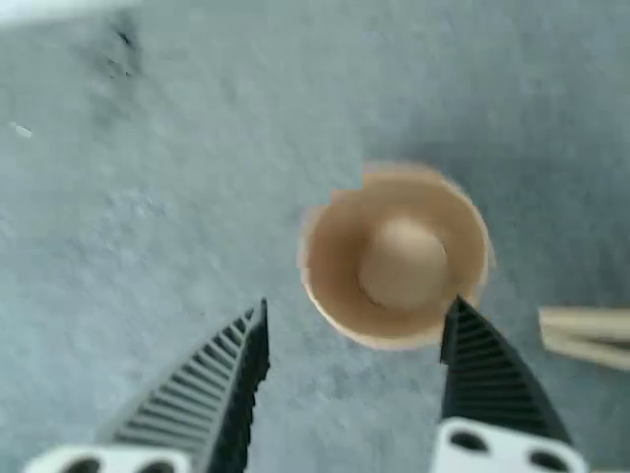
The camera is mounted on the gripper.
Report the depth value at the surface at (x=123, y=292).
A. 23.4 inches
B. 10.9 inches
B
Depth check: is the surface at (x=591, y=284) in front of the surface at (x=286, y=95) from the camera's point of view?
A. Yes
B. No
A
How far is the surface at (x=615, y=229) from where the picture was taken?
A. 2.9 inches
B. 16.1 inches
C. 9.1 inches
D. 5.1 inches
C
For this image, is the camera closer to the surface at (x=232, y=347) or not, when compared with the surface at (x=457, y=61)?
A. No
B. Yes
B
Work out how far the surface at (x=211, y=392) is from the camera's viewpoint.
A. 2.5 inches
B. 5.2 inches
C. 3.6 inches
C
